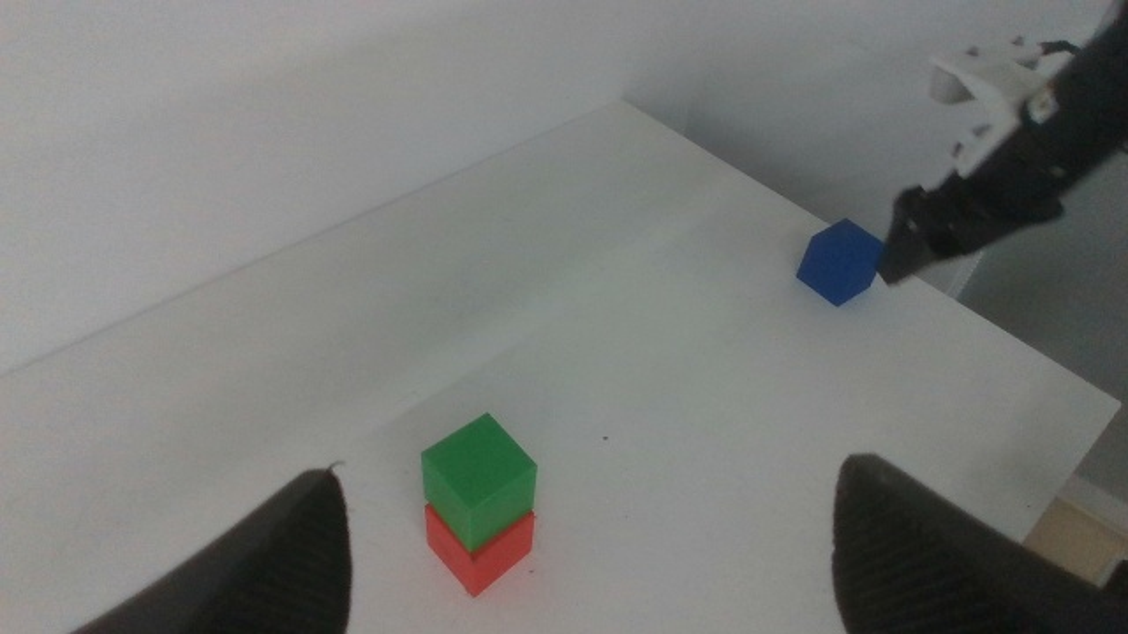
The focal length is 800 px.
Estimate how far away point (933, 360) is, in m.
0.700
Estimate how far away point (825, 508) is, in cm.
59.2
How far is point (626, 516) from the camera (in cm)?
57.6
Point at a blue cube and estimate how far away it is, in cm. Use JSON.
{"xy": [839, 261], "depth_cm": 71.4}
